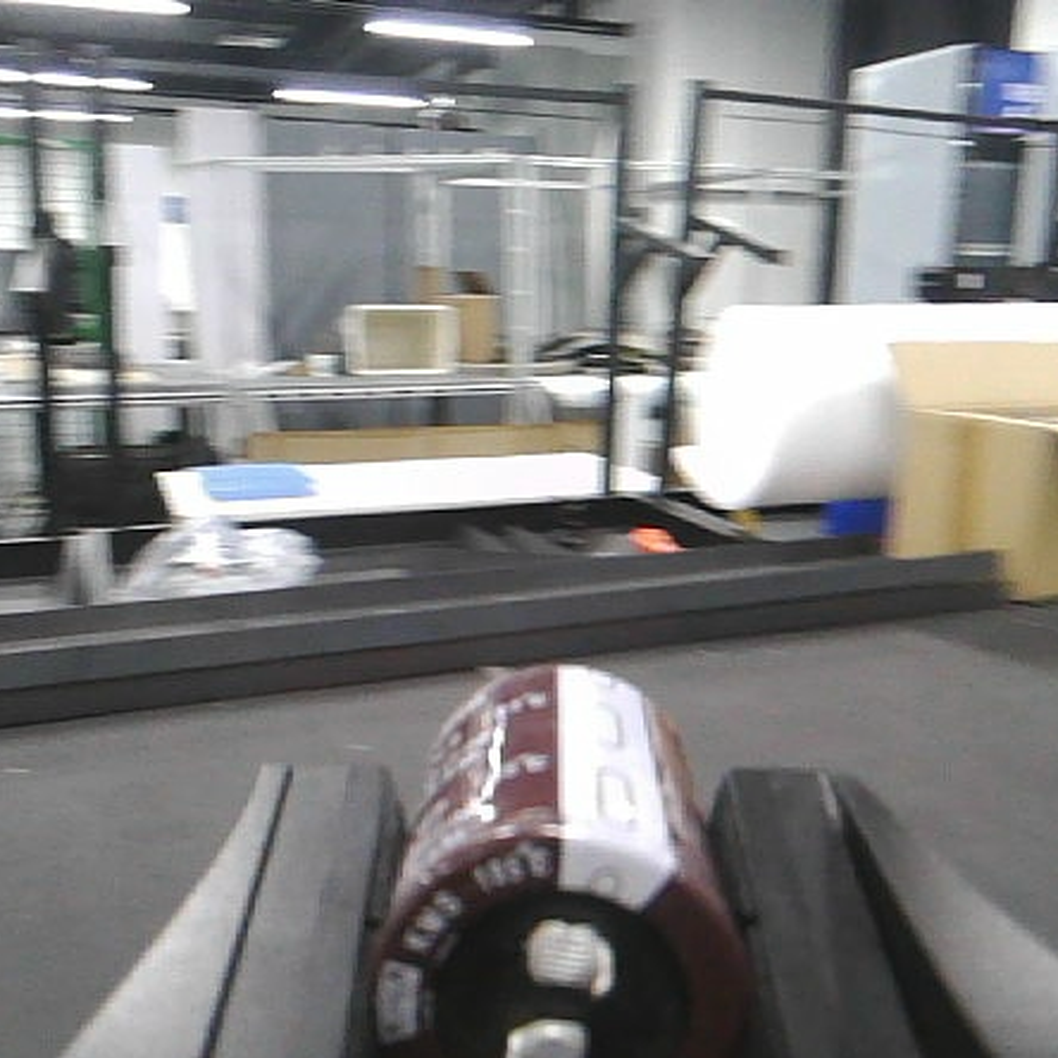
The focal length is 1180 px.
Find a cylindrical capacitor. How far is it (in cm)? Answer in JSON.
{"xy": [561, 966], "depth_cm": 9.1}
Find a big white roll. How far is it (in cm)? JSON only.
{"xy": [794, 399], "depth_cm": 169.3}
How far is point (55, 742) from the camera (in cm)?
109.6
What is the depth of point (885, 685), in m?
1.264
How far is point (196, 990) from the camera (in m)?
0.081
